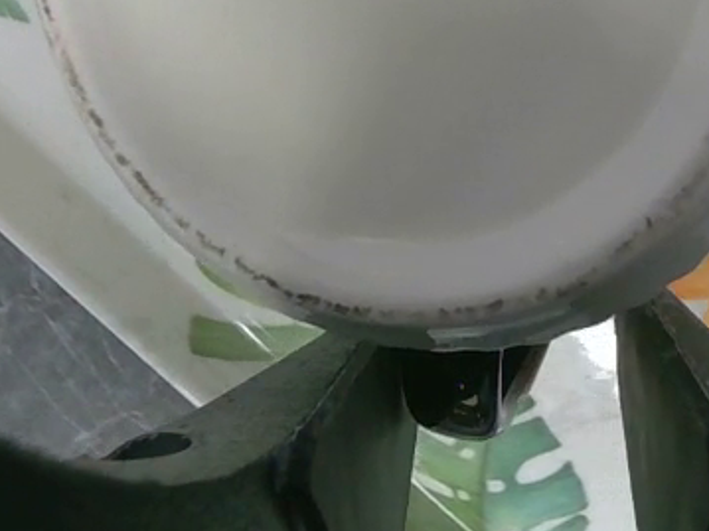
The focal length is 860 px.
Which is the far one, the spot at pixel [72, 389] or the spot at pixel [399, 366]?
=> spot at pixel [72, 389]
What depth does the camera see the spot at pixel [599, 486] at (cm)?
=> 19.6
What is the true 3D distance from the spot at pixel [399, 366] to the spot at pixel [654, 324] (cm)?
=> 3.5
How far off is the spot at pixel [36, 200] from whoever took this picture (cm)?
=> 21.8
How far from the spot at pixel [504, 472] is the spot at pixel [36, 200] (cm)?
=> 12.8
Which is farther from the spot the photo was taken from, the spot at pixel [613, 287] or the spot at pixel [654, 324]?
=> spot at pixel [654, 324]
